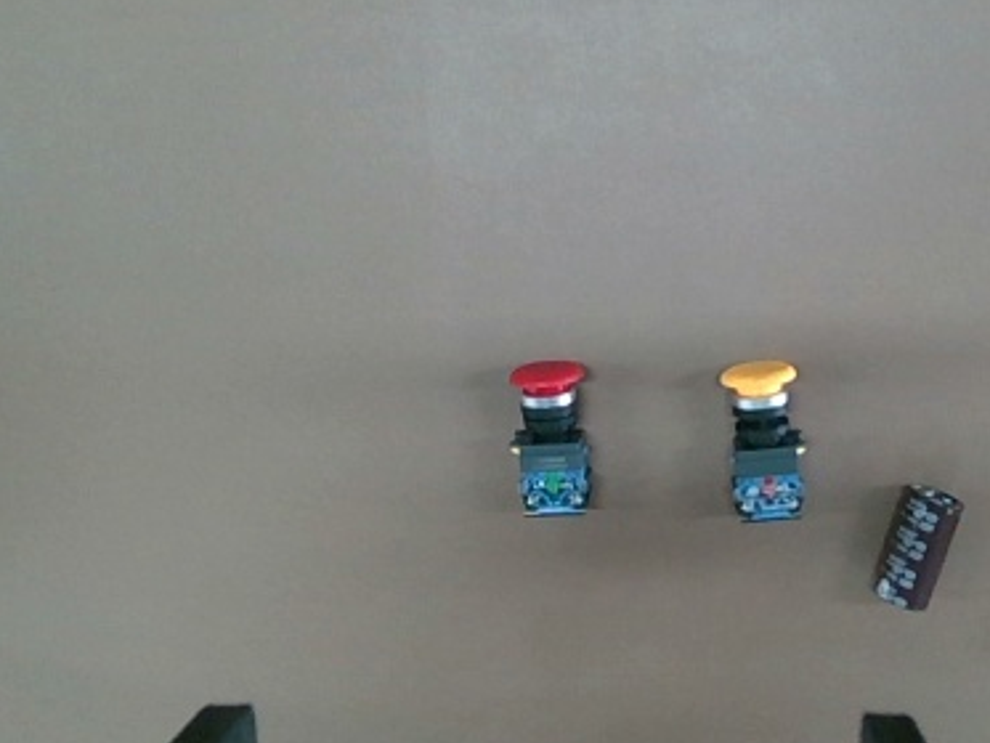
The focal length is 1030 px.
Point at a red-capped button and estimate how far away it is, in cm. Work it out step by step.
Pixel: (542, 375)
Edge pixels: (510, 379), (582, 379)
Span in pixels = 582 - 510 = 72 px
Physical span ~ 3.7 cm
Depth = focal length * physical span / span in pixels = 1030 * 3.7 / 72 = 52.9 cm
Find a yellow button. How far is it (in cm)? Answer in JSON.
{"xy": [755, 375], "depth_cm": 52.3}
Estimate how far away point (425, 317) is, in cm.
55.0
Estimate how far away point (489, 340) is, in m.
0.55
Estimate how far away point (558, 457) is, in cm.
53.3
